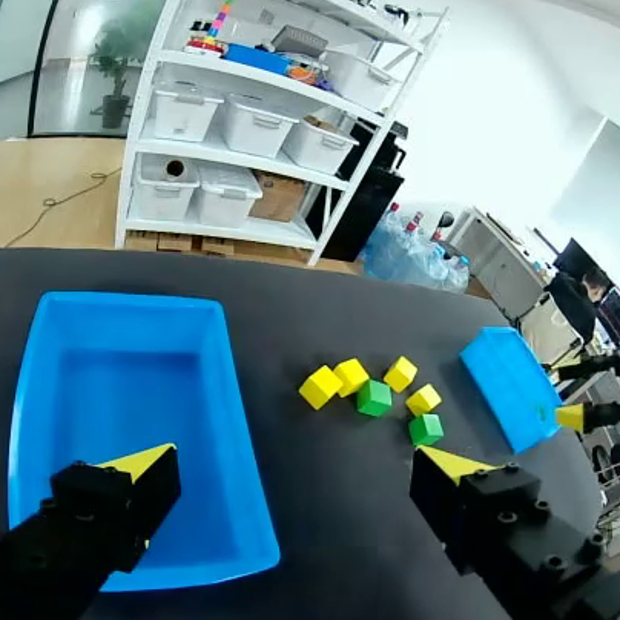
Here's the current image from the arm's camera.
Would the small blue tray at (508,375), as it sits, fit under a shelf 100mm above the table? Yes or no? yes
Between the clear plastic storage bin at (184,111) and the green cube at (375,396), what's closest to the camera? the green cube
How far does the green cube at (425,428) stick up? approx. 30mm
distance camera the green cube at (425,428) approx. 350mm
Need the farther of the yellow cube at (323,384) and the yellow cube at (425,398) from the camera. the yellow cube at (425,398)
